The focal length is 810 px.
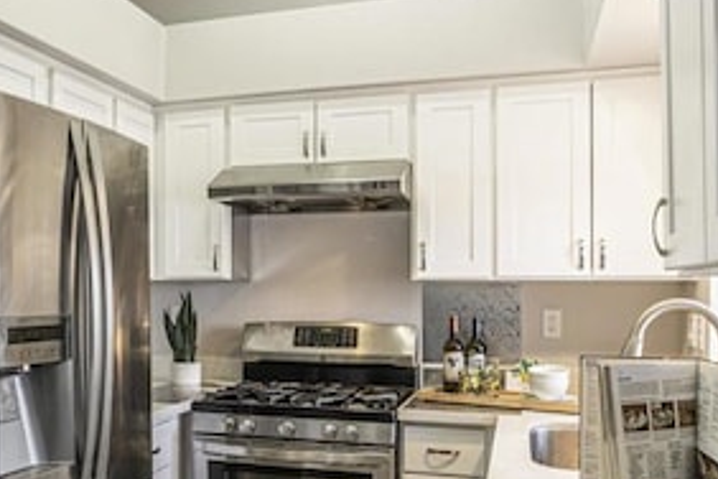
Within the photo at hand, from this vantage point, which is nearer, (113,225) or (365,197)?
(113,225)

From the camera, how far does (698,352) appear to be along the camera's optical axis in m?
3.17

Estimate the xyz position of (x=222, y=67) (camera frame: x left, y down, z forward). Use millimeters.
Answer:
(581, -710, 3429)

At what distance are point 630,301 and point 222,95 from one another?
187 centimetres

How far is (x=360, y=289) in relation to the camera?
11.9 ft

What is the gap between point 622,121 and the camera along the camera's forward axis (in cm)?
320

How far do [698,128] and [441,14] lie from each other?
6.52ft

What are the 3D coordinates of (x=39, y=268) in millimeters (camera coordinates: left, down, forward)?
(782, 70, 1896)

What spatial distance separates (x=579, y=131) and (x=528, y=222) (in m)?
0.38

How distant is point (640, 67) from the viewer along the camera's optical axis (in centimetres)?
319

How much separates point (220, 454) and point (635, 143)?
1910mm

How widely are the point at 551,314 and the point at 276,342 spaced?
1.17 meters

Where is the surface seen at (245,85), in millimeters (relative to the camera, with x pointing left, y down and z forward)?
(481, -629, 3401)

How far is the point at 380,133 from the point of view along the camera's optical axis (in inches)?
133

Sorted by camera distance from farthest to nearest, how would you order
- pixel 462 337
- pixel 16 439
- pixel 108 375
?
1. pixel 462 337
2. pixel 108 375
3. pixel 16 439

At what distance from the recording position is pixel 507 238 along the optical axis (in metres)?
3.26

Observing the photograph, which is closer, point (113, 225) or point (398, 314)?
point (113, 225)

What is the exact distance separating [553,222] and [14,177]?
6.83 feet

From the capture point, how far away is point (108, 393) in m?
2.14

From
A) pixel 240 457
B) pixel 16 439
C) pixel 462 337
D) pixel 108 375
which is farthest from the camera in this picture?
pixel 462 337

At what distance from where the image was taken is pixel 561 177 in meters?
3.24

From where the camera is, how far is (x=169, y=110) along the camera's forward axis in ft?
11.6
